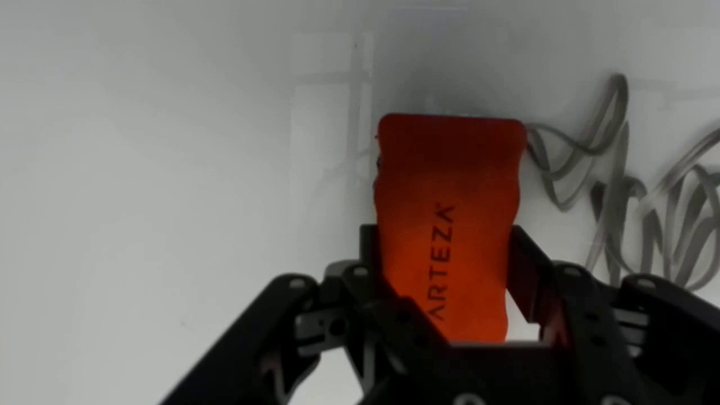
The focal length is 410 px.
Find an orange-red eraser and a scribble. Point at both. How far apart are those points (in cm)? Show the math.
Orange-red eraser: at (450, 169), depth ≈ 14.7 cm
Scribble: at (615, 216), depth ≈ 17.1 cm
Gap in the image plane ≈ 7.6 cm
Depth gap = 17.1 - 14.7 = 2.4 cm
Distance = sqrt(gap in the image plane^2 + depth gap^2) = sqrt(7.6^2 + 2.4^2) = 8.0 cm
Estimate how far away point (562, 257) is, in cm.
17.8
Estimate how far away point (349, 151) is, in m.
0.186
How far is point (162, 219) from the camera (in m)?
0.209
